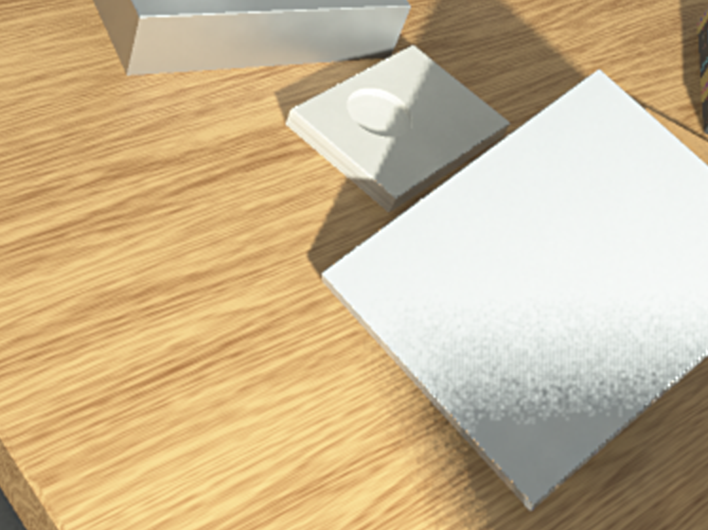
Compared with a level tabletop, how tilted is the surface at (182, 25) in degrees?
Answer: 89
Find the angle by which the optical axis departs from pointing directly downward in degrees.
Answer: 44
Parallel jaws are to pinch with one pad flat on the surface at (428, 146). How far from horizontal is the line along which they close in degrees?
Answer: 90
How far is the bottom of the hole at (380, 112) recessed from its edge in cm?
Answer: 0.4
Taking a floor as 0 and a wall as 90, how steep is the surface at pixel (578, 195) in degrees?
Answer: 23
